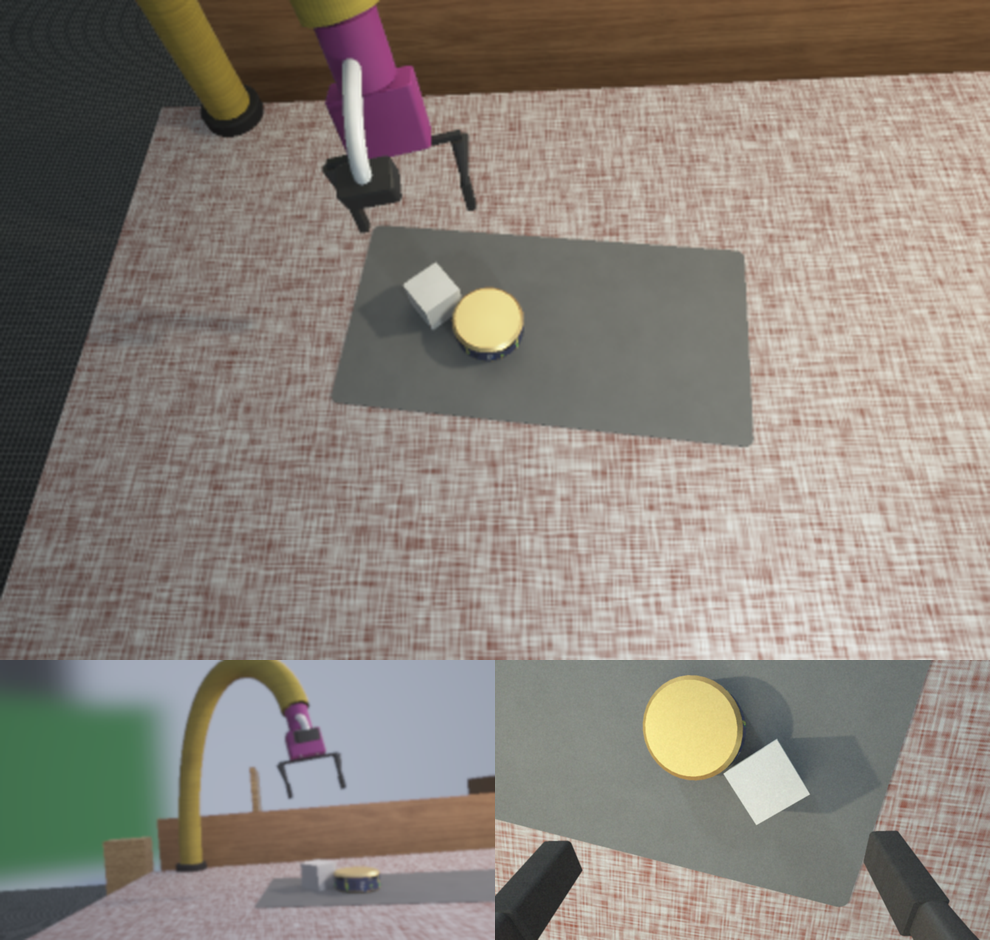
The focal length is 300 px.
Which sits in front relative to the camera, the spot at (595, 889) or the cube located at (766, 781)? Answer: the cube located at (766, 781)
How far is the can located at (693, 728) from where the picture was taken? A rough figure will do. Answer: ~0.24 meters
Tell me which of the spot at (670, 724) and the spot at (643, 752) is more distant from the lens. Answer: the spot at (643, 752)
How far away does the spot at (715, 838) sit from the point where this was shot? A rough figure will do. Answer: ~0.30 meters
depth from camera for the spot at (721, 665)
A rough figure will do. Answer: ~0.26 meters
Are the camera and the spot at (614, 709) separated by more than 0.6 meters? Answer: no
